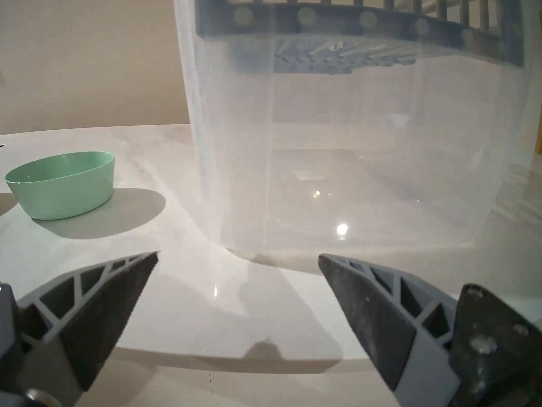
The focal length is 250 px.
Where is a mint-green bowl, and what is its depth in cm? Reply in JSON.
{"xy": [62, 186], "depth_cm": 22.0}
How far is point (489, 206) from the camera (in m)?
0.171
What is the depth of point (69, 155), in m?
0.307
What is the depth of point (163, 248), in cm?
19.7
